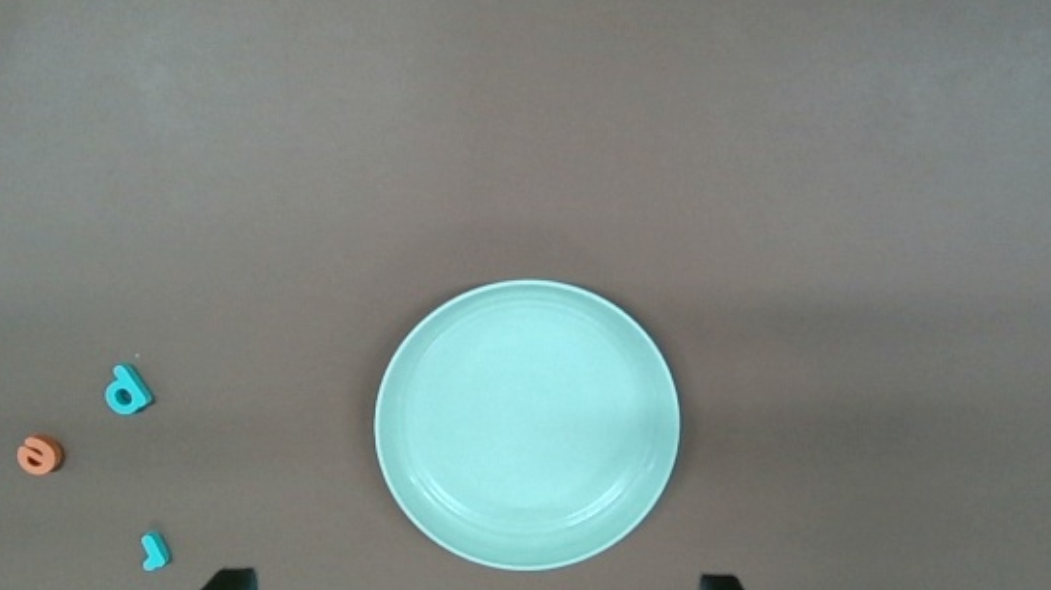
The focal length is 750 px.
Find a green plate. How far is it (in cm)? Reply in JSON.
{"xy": [527, 413], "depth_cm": 50.7}
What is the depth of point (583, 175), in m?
0.482
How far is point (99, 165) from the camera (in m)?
0.479
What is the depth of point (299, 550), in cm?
53.0
